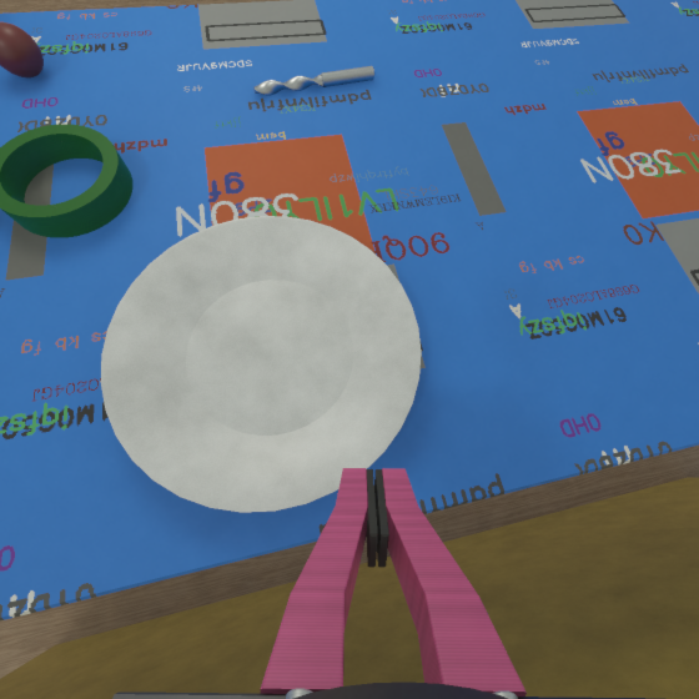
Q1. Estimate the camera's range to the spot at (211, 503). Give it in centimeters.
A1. The camera is 20.1 cm from the spot at (211, 503).

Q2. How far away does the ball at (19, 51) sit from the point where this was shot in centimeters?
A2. That's 31.8 cm.

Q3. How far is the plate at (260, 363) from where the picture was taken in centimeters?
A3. Maybe 25.3 cm.

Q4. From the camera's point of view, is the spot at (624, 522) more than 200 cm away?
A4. No.

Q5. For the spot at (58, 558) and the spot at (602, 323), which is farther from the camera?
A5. Farther: the spot at (602, 323)

